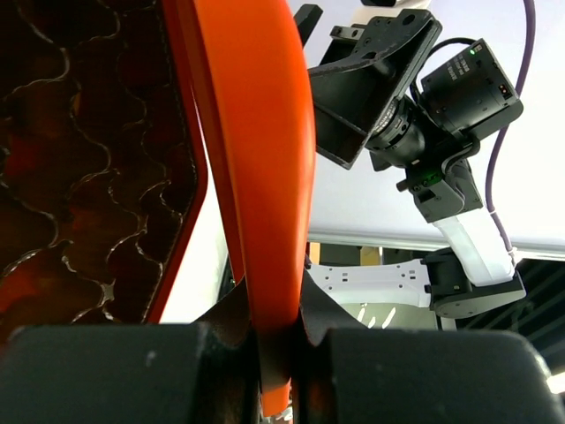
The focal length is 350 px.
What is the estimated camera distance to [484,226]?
398 millimetres

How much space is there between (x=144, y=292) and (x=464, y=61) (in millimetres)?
286

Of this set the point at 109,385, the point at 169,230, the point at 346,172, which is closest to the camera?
the point at 109,385

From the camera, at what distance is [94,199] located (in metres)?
0.172

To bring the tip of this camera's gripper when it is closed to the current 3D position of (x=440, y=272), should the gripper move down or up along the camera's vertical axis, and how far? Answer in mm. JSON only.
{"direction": "down", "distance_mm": 69}

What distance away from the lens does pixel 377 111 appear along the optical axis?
0.220 m

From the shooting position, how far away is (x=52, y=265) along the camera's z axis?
0.482 ft

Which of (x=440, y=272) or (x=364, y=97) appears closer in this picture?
(x=364, y=97)

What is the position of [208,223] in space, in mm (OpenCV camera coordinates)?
(-104, 13, 486)

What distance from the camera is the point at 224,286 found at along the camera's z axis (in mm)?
599

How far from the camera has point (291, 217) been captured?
6.5cm

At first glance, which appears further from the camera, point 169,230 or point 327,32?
point 327,32

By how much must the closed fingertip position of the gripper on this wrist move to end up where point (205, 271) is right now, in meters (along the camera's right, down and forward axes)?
(-0.107, 0.063, 0.338)

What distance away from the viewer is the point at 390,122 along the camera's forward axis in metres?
0.279

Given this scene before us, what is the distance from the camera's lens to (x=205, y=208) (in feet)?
1.500

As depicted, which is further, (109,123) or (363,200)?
(363,200)

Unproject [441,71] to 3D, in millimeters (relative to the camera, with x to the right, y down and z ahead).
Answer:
(129, -115, 279)

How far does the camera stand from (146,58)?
0.199 meters

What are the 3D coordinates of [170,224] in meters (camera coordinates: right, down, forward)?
(-0.078, 0.008, 0.240)

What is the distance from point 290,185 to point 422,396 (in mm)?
39

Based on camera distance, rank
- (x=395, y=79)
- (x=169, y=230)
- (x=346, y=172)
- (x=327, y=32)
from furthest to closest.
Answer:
1. (x=346, y=172)
2. (x=327, y=32)
3. (x=169, y=230)
4. (x=395, y=79)

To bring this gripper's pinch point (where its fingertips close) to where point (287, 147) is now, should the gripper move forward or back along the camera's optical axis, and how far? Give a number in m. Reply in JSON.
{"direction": "back", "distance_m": 0.092}

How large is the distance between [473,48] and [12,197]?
31.0cm

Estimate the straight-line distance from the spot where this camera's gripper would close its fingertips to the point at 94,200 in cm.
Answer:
9.7

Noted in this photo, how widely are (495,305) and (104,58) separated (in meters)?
0.534

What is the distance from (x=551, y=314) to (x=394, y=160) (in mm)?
2745

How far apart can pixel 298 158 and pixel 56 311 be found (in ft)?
0.466
